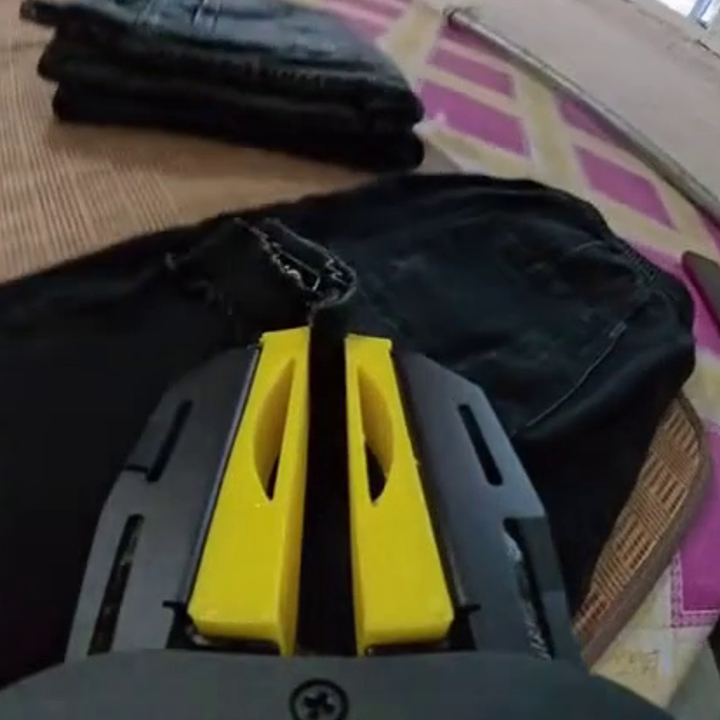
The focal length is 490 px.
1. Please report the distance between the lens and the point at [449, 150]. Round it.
It's about 23 in away.
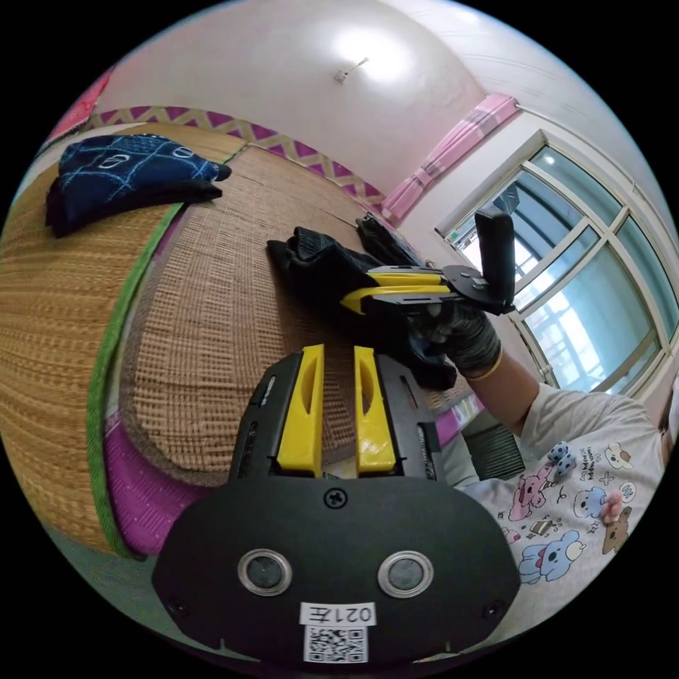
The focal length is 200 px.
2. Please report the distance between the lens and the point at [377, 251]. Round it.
It's about 26 in away.
